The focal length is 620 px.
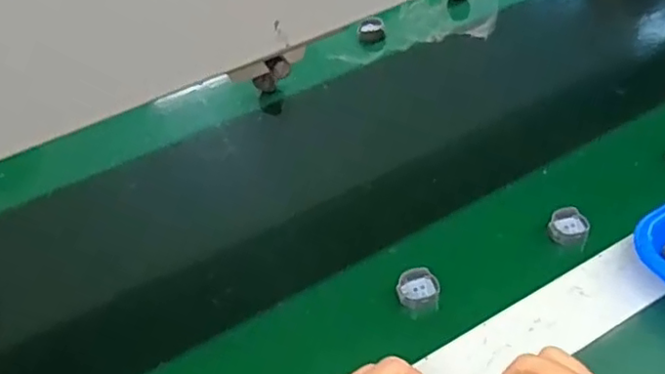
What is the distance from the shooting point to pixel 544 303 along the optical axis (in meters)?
0.40

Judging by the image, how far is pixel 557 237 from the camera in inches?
17.47

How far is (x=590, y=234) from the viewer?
451 mm

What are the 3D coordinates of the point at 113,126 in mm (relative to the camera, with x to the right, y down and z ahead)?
(-211, -59, 634)

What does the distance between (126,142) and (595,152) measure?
0.45 meters

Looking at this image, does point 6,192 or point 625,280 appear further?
point 6,192

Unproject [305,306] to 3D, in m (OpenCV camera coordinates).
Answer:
(-0.019, 0.085, 0.448)

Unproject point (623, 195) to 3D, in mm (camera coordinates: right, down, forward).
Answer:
(231, 7, 472)

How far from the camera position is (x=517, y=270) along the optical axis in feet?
1.44

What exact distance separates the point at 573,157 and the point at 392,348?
22.3cm

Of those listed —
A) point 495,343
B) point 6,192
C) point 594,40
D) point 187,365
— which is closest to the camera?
point 495,343

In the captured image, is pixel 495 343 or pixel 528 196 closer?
pixel 495 343

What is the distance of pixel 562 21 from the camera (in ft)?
4.31

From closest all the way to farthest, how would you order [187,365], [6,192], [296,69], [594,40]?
[187,365] < [6,192] < [296,69] < [594,40]

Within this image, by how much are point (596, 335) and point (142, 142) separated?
46.5cm

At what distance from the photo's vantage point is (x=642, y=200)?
1.537ft

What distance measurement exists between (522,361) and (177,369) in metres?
0.23

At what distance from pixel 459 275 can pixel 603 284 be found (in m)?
0.10

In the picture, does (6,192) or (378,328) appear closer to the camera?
(378,328)

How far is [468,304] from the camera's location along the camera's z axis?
0.43m

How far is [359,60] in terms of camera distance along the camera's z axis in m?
0.82

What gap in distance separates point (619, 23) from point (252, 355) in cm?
120.2

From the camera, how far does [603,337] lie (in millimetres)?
384
